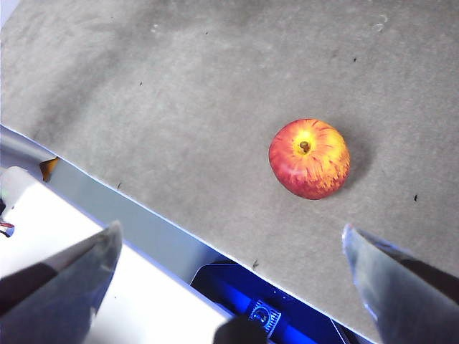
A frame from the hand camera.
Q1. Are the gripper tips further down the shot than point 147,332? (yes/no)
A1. no

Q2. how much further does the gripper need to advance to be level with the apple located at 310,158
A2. 145mm

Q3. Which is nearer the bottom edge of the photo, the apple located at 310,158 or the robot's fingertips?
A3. the robot's fingertips

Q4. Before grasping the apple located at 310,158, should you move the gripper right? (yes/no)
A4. yes

